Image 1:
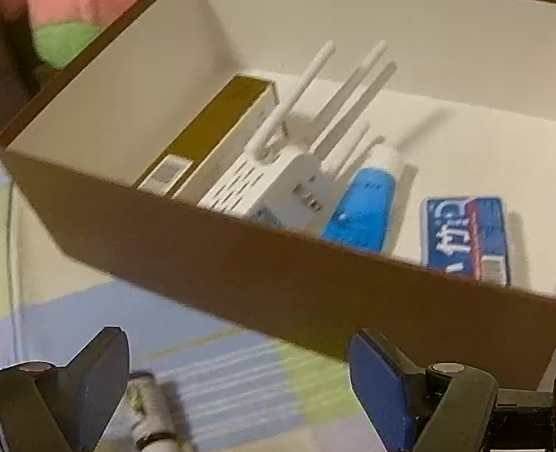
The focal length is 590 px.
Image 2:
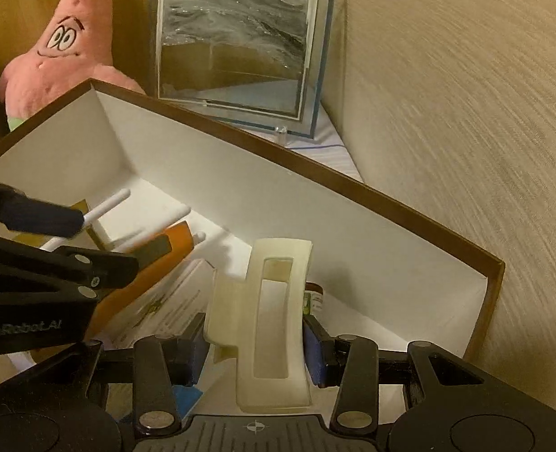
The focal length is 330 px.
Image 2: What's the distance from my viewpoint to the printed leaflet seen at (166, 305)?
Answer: The printed leaflet seen at (166, 305) is at a depth of 202 mm.
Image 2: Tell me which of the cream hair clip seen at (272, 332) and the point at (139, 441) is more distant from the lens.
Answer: Depth comparison of the cream hair clip seen at (272, 332) and the point at (139, 441): the farther is the cream hair clip seen at (272, 332).
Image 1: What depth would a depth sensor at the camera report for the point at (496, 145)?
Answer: From the lens, the point at (496, 145) is about 421 mm away.
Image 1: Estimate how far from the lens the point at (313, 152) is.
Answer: The point at (313, 152) sits 381 mm from the camera.
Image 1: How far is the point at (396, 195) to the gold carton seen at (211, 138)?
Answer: Straight-line distance, the point at (396, 195) to the gold carton seen at (211, 138): 133 mm.
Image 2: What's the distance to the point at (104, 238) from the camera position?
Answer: Judging by eye, the point at (104, 238) is 240 mm from the camera.
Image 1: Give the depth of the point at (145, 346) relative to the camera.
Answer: In camera coordinates, the point at (145, 346) has a depth of 369 mm.
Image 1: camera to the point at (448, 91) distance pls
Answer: The distance between the lens and the point at (448, 91) is 454 mm.
